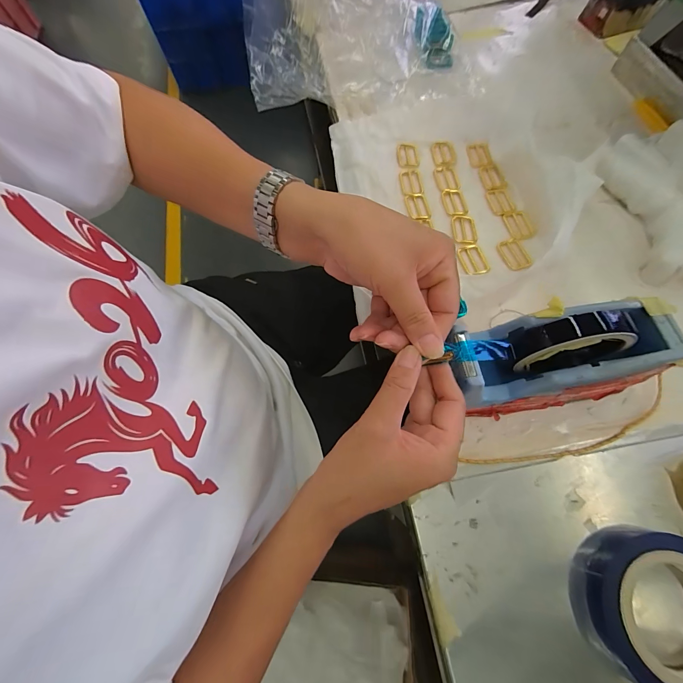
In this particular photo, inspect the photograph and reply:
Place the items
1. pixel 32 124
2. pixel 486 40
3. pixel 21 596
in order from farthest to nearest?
pixel 486 40
pixel 32 124
pixel 21 596

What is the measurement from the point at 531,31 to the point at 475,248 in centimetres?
53.6

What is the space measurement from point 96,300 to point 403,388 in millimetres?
204

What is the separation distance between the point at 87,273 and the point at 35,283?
0.095 feet

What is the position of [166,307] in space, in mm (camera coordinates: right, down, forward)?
(-137, -27, 252)

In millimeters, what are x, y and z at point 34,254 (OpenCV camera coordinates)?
(-162, -46, 171)

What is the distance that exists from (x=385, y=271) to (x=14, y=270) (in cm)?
20.5

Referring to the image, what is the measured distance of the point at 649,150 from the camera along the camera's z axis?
42.3 centimetres

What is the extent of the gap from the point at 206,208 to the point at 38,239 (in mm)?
149

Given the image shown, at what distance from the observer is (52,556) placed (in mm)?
141

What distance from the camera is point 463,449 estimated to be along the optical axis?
1.050ft

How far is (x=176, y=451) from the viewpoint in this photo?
211 millimetres

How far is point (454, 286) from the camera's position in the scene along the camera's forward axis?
24.4cm

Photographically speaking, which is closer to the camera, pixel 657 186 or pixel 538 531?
pixel 538 531

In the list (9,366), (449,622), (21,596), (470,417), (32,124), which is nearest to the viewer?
(21,596)

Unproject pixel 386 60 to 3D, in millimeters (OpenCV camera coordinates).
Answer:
(74, -463, 531)

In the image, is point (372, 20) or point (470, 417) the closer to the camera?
point (470, 417)

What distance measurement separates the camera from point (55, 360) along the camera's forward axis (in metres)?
0.17

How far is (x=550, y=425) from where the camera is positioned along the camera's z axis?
1.074ft

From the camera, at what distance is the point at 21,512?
0.468 feet

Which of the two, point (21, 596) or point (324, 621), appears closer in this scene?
point (21, 596)

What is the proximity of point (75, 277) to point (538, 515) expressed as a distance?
1.327 feet

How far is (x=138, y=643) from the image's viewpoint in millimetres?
152
